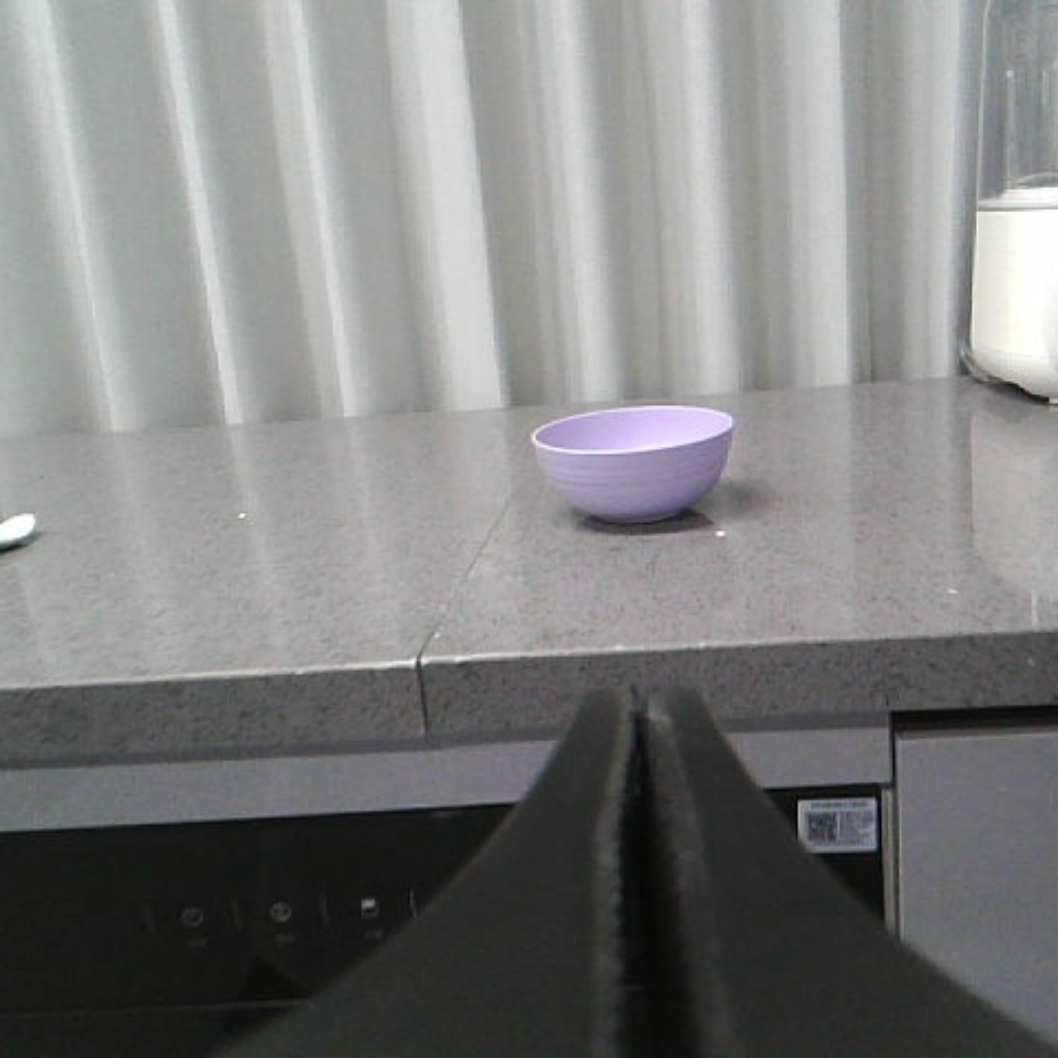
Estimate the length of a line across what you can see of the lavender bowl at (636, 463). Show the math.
Real span ≈ 11.5 cm
Edge pixels: (541, 463), (724, 463)
Apparent span = 724 − 541 = 183 px
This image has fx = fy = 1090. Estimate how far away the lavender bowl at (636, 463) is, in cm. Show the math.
Distance = focal length × real span ÷ apparent span = 1090 × 11.5 ÷ 183 = 68.5 cm
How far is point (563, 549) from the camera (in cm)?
66.2
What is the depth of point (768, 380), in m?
1.149
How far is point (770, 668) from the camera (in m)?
0.514
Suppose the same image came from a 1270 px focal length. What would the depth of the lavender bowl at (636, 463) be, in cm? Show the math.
Distance = focal length × real span ÷ apparent span = 1270 × 11.5 ÷ 183 = 79.8 cm
